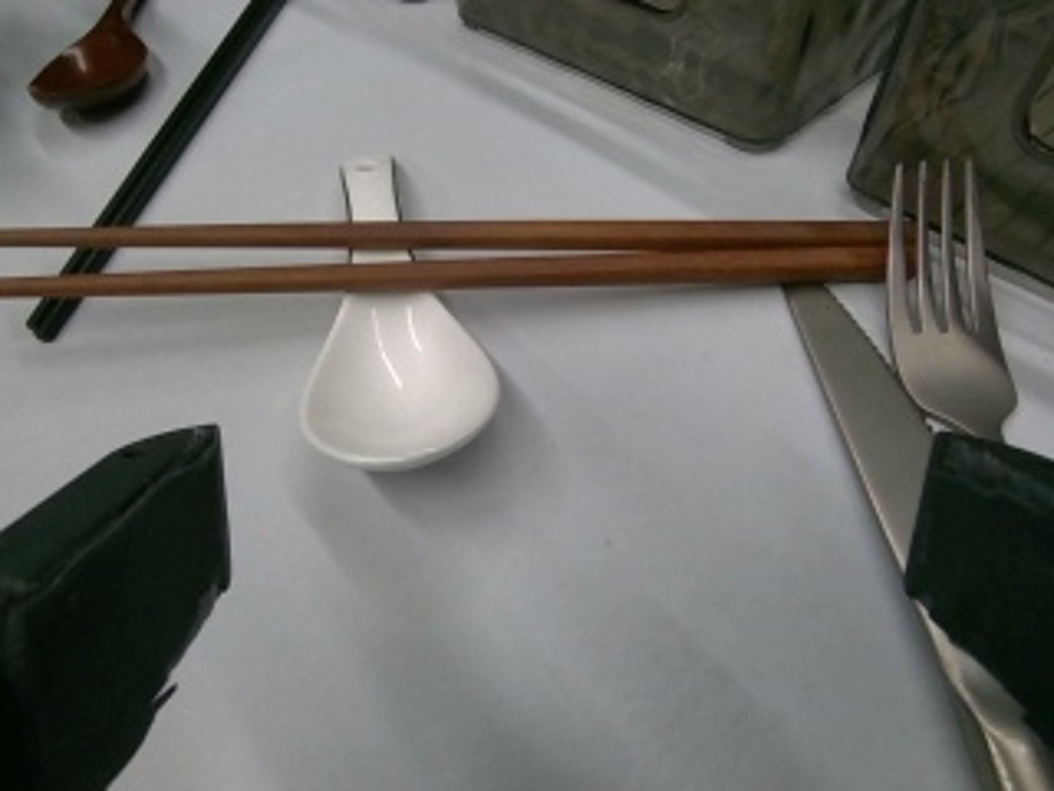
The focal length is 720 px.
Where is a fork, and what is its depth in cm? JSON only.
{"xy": [946, 347], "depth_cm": 16.0}
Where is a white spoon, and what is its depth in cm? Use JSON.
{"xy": [403, 380], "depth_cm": 16.2}
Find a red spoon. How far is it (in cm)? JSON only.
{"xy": [100, 67], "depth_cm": 26.5}
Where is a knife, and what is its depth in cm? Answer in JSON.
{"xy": [887, 436], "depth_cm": 14.9}
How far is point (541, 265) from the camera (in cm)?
17.5
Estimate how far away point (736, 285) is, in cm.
18.2
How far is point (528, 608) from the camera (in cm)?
13.7
